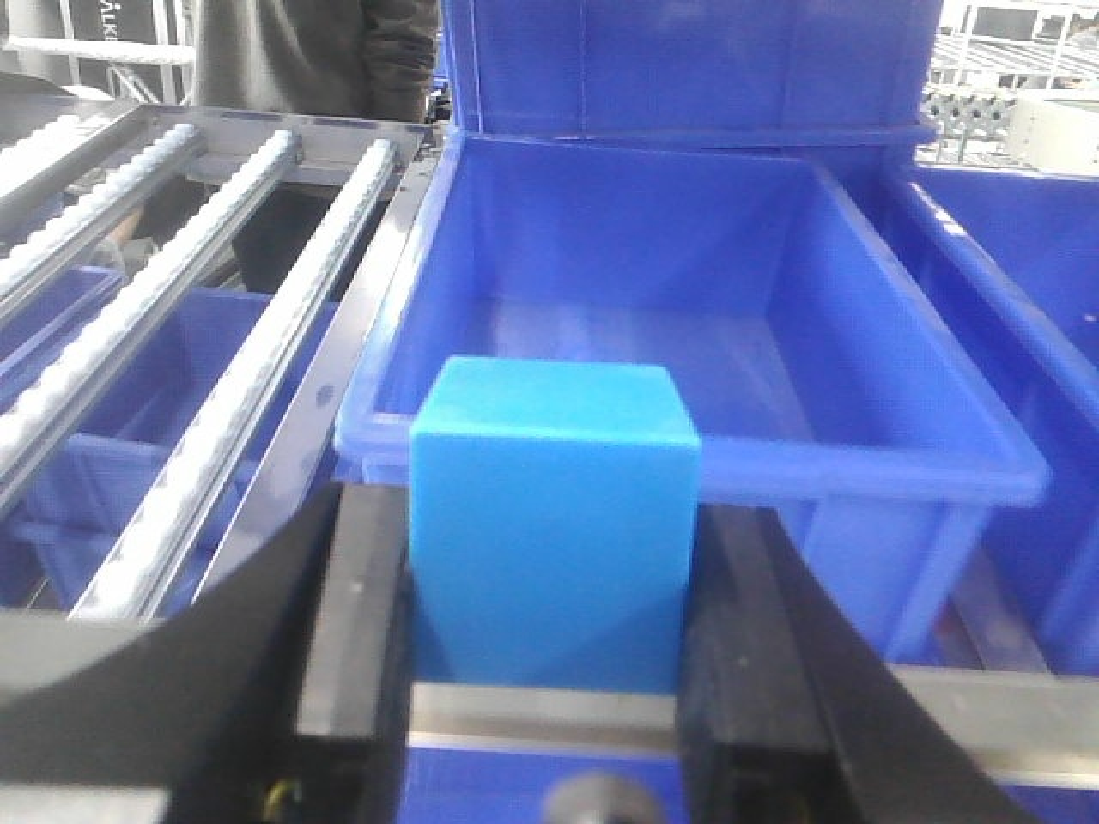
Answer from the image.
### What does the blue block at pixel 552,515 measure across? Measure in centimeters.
around 3.3 centimeters

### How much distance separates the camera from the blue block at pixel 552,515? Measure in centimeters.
around 9.9 centimeters

